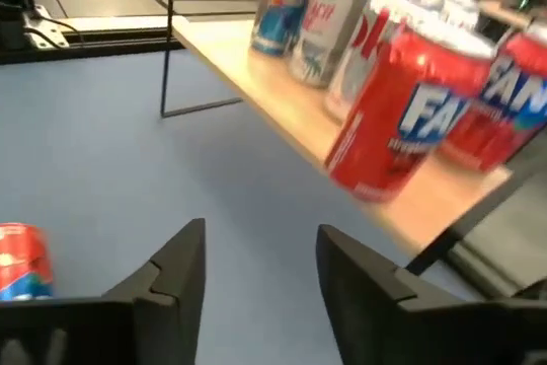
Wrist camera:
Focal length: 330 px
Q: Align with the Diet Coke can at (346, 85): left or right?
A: Should be right.
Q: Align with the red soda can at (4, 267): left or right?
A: Should be left.
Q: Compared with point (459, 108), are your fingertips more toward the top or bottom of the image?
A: The fingertips are nearer the bottom of the image than point (459, 108).
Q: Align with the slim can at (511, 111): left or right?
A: Should be right.
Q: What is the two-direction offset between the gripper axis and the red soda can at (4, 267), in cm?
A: Aligning the claw with the red soda can at (4, 267) in the gripper's own frame takes 18.6 centimeters left and 8.9 centimeters down.
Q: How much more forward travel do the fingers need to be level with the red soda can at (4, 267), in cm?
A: 11.3 centimeters more.
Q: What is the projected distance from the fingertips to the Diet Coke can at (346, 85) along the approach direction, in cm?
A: Looks like 23.2 centimeters.
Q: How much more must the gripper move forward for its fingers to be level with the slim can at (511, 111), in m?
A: About 0.179 meters.
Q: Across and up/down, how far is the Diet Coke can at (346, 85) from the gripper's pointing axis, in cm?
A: It's 9.6 centimeters right and 3.4 centimeters up in the gripper's frame.
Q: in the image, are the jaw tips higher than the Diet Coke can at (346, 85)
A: No.
